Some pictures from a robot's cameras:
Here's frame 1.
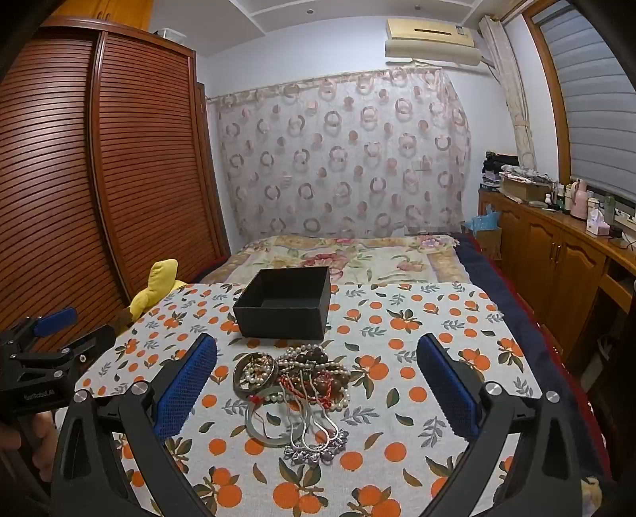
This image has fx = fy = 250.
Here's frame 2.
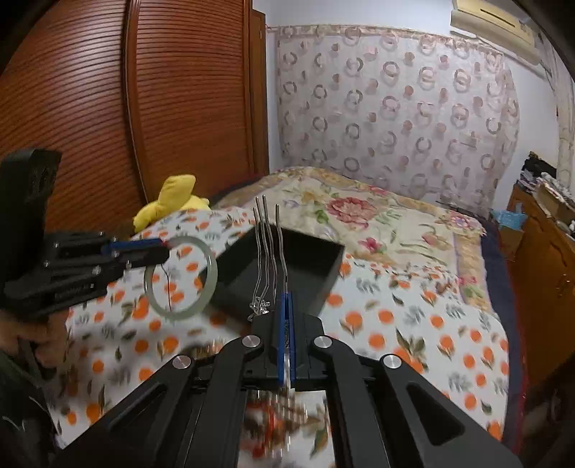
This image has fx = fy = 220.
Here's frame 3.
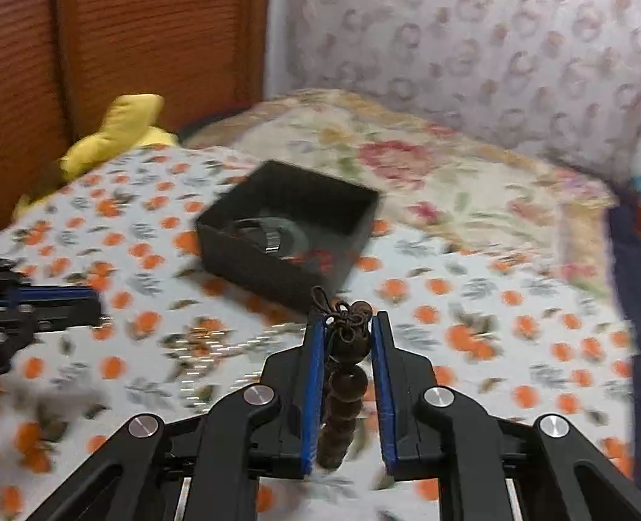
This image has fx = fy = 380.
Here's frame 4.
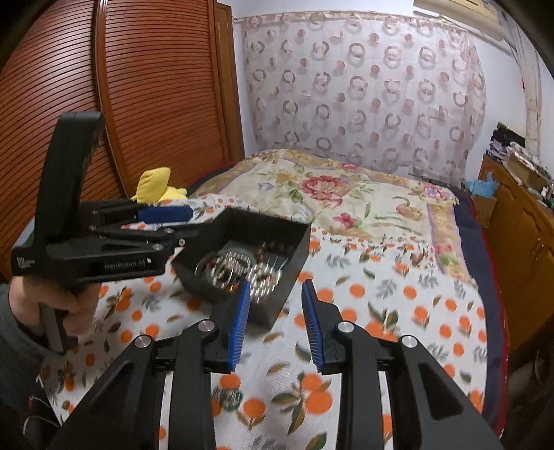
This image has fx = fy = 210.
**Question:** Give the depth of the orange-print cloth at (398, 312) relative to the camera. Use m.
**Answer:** Approximately 0.22 m.

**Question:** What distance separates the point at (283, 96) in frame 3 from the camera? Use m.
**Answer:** Maybe 1.40 m.

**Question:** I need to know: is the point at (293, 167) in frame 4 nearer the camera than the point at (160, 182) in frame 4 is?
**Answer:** Nope

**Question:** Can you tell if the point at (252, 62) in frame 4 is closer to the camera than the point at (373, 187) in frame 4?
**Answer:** Nope

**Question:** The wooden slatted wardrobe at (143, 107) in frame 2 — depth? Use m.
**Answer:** The depth is 0.61 m.

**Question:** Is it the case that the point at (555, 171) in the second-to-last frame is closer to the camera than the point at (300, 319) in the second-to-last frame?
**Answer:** Nope

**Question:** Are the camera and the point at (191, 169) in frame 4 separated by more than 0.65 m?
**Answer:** Yep

